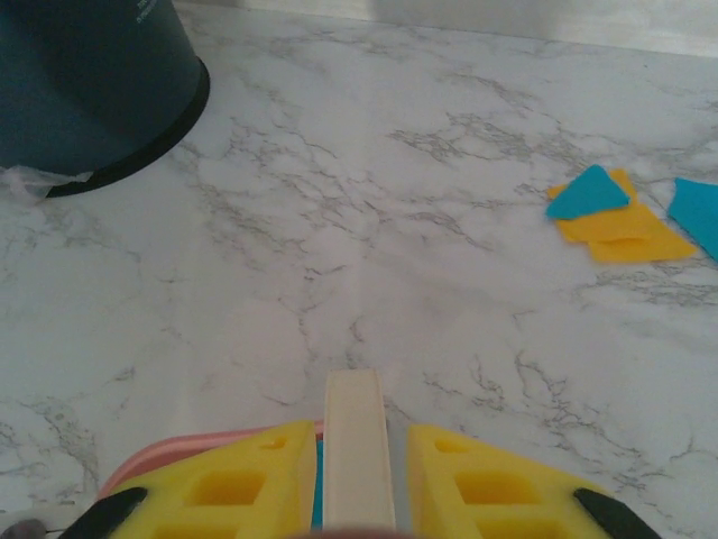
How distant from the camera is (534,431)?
0.779 feet

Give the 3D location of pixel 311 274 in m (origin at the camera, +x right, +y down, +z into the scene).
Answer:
(-0.033, 0.001, 0.309)

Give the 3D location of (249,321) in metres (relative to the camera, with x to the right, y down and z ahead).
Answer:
(-0.073, 0.032, 0.295)

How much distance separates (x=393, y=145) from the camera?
0.370 metres

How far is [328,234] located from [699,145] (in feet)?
0.949

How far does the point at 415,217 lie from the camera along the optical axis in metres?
0.326

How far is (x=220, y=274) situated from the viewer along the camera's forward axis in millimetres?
318

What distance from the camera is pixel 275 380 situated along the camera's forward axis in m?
0.270

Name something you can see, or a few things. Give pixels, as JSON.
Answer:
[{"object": "cream brush handle", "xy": [359, 449]}]

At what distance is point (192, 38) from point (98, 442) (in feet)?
1.459

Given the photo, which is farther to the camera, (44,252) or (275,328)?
(44,252)

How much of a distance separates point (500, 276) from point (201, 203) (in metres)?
0.240

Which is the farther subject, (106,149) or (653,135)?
(106,149)

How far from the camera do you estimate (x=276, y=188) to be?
35.9 centimetres

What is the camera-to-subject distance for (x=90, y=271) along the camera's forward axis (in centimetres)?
33.4

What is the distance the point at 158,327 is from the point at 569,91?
0.384 meters

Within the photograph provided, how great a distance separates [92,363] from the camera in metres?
0.291

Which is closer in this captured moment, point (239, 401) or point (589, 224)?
point (239, 401)
